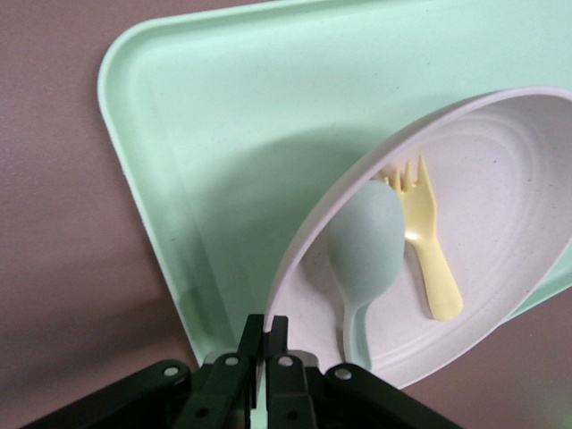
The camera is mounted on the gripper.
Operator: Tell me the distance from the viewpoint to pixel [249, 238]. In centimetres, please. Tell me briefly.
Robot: From the lens, pixel [249, 238] is about 20.0cm away.
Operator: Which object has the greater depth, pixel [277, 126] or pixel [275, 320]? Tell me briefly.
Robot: Looking at pixel [277, 126] and pixel [275, 320], the one further back is pixel [277, 126].
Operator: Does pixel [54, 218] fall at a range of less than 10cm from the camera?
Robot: no
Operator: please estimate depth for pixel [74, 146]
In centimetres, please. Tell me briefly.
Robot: Pixel [74, 146] lies at roughly 16.2cm from the camera.
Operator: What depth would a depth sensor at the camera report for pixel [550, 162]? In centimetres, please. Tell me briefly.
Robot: Pixel [550, 162] lies at roughly 16.4cm from the camera.
